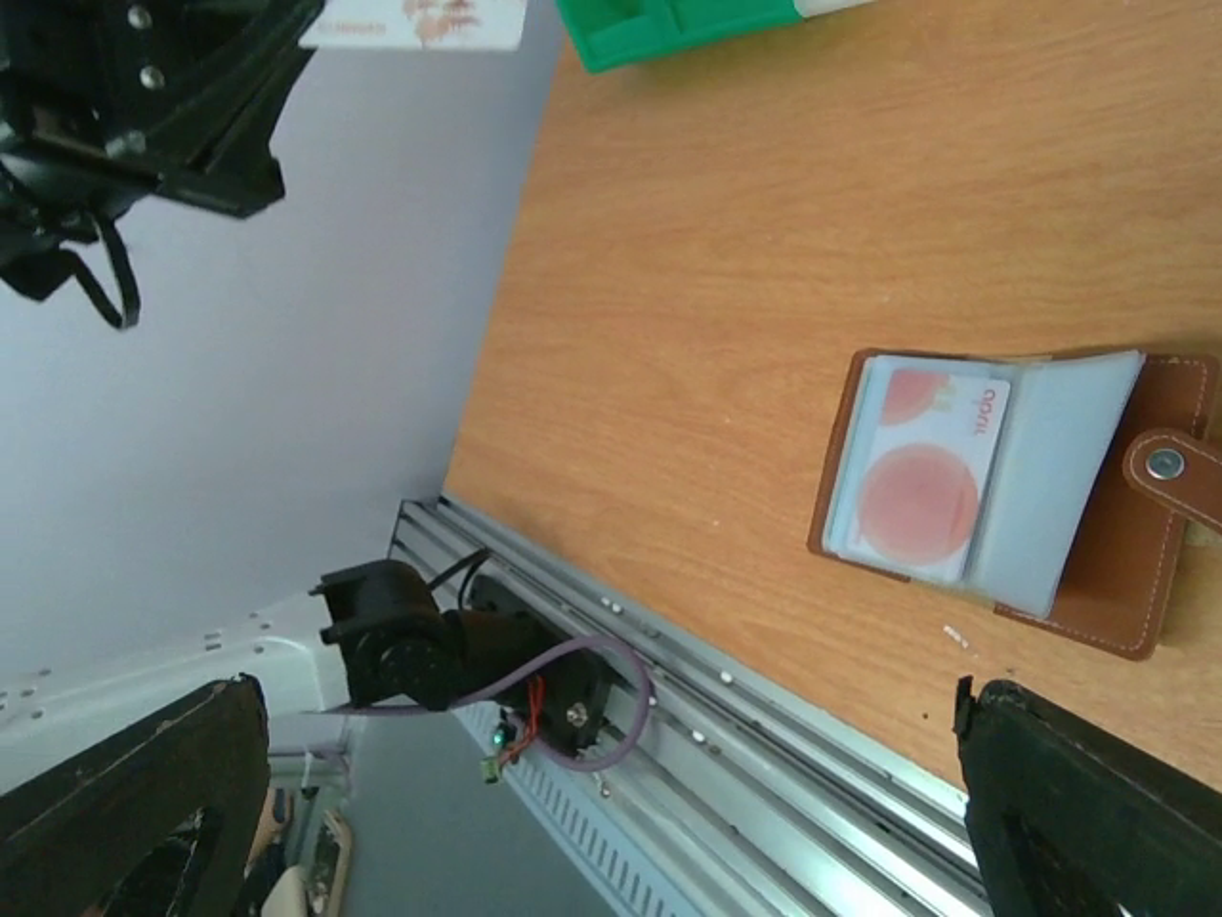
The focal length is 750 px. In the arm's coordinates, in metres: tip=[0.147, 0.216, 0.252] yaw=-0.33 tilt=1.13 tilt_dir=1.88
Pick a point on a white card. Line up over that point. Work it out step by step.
White card: pixel (434, 33)
Where the gripper would land: right of the image
Error right in the image ~ -0.082 m
Error up in the image ~ 0.193 m
Image right, in the arm's axes = (cos(yaw), sin(yaw)) = (cos(-0.33), sin(-0.33)) = (0.946, -0.324)
Image up, in the arm's axes = (-sin(yaw), cos(yaw)) = (0.324, 0.946)
Move = error right * image right + error up * image up = -0.082 * (0.946, -0.324) + 0.193 * (0.324, 0.946) = (-0.015, 0.209) m
Target = tip + move = (0.147, 0.216) + (-0.015, 0.209) = (0.132, 0.425) m
Length of the move = sqrt((-0.015)**2 + 0.209**2) = 0.210 m
Lined up already (within 0.02 m)? 0.210 >= 0.02, so no
